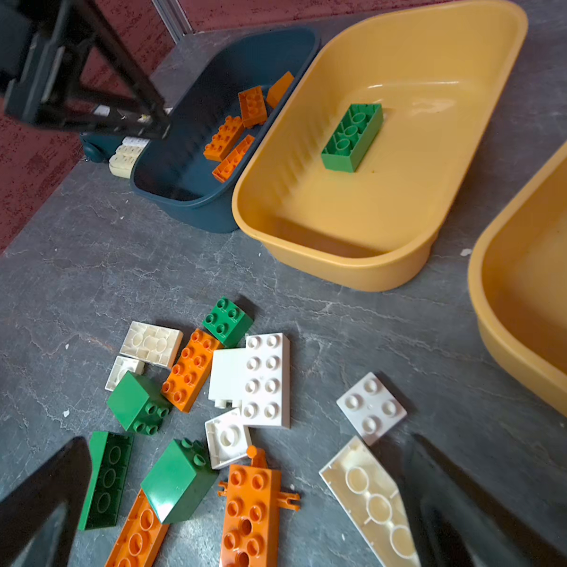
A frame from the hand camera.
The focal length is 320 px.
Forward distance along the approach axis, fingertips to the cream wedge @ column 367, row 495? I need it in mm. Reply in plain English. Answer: Measured along the approach axis, the fingertips are short of the cream wedge @ column 367, row 495 by 49 millimetres.
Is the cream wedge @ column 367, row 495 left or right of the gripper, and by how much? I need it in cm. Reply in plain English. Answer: Measured left/right from the fingertips, the cream wedge @ column 367, row 495 sits 7.2 centimetres to the right.
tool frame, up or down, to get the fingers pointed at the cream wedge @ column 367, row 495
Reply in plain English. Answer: In the end effector's frame, pointing straight at the cream wedge @ column 367, row 495 requires the gripper to move down.
